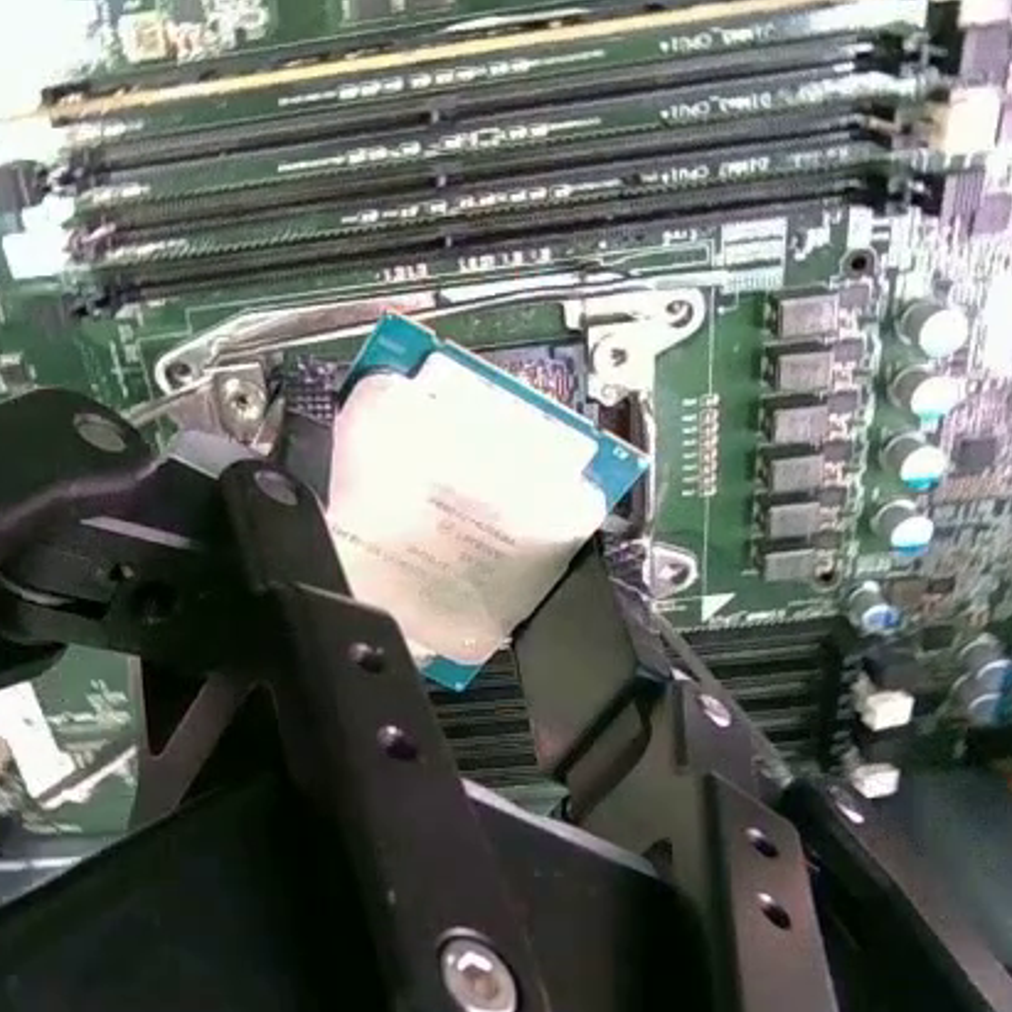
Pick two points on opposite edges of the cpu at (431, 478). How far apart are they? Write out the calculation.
Physical size ≈ 4.3 cm
Edges: (338, 402), (557, 582)
Size in pixels = √((557 − 338)² + (582 − 402)²) = 283 px
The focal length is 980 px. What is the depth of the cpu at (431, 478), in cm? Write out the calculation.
Depth = focal length × physical size ÷ size in pixels = 980 × 4.3 ÷ 283 = 14.9 cm
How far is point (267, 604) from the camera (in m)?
0.092
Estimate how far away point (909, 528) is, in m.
0.191
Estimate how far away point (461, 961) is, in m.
0.062
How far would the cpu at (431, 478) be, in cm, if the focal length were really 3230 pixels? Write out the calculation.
Depth = focal length × physical size ÷ size in pixels = 3230 × 4.3 ÷ 283 = 49.1 cm
